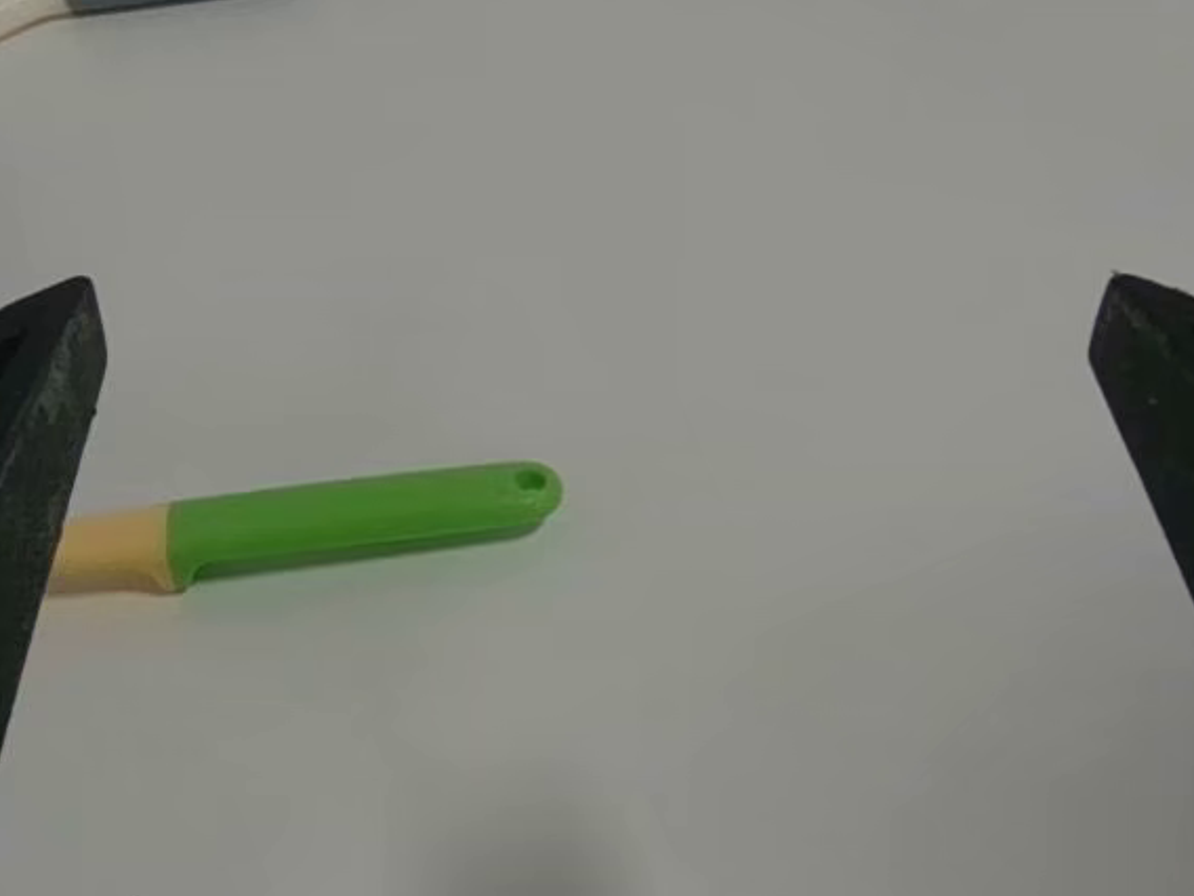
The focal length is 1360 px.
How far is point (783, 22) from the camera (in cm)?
42.6
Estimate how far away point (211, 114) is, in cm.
41.0
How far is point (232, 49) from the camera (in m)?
0.440
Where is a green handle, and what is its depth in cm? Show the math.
Position in the image: (368, 516)
Edges: (169, 545), (560, 486)
Size in pixels = sqrt((560 - 169)^2 + (545 - 486)^2) = 395 px
Actual size ≈ 7.6 cm
Distance from the camera = focal length * actual size / size in pixels = 1360 * 7.6 / 395 = 26.2 cm
